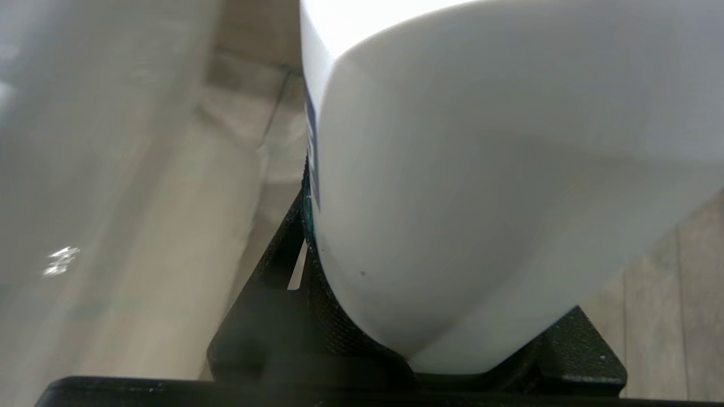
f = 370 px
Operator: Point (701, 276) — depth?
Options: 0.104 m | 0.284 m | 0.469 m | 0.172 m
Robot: 0.469 m
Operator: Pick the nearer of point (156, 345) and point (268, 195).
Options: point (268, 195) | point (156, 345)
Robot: point (156, 345)
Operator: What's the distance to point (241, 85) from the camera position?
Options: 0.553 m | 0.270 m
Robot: 0.553 m
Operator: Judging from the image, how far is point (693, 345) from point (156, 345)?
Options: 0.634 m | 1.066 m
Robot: 0.634 m
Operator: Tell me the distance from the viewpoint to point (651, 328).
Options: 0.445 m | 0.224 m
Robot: 0.445 m
